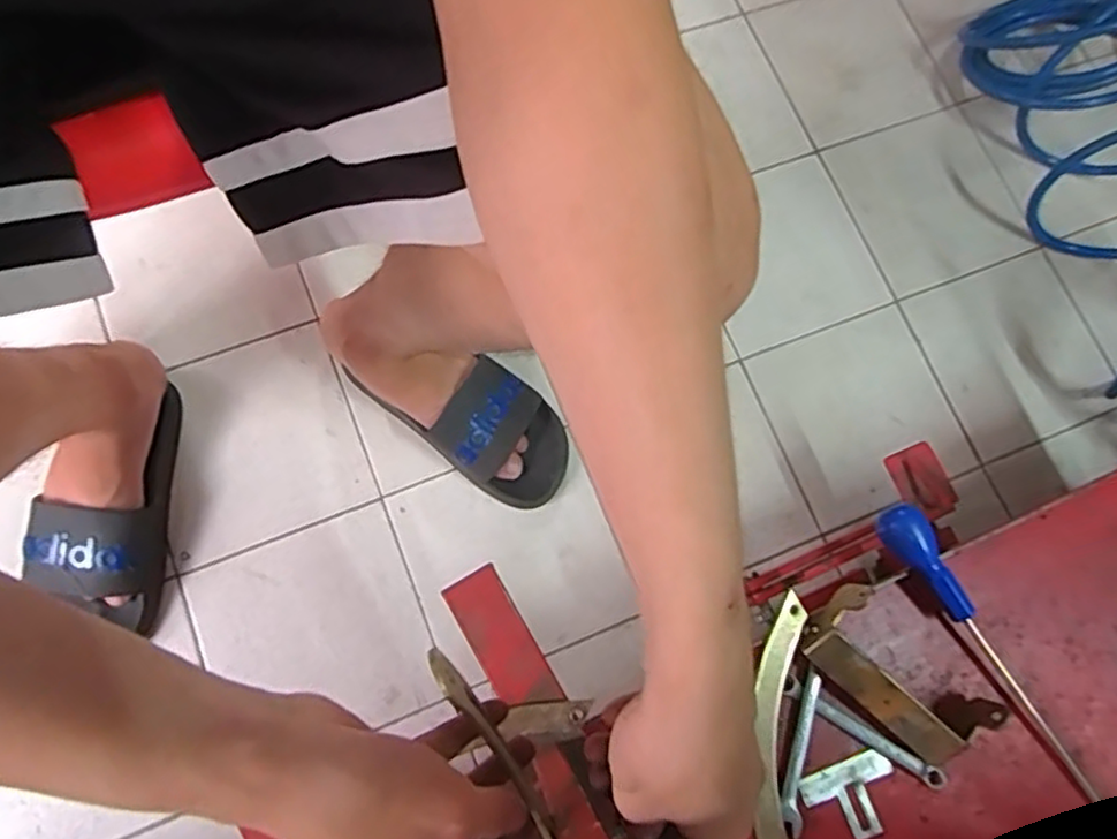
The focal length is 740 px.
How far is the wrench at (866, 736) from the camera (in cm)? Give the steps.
Edges: (789, 759), (945, 775)
Real size across the line of sight ≈ 11.4 cm
Size in the image = √((945 - 789)² + (775 - 759)²) = 157 px
Distance = focal length × real size / size in the image = 740 × 11.4 / 157 = 53.7 cm
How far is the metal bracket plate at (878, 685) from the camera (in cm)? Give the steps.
Edges: (812, 614), (965, 749)
Real size across the line of sight ≈ 14.6 cm
Size in the image = √((965 - 812)² + (749 - 614)²) = 204 px
Distance = focal length × real size / size in the image = 740 × 14.6 / 204 = 53.0 cm
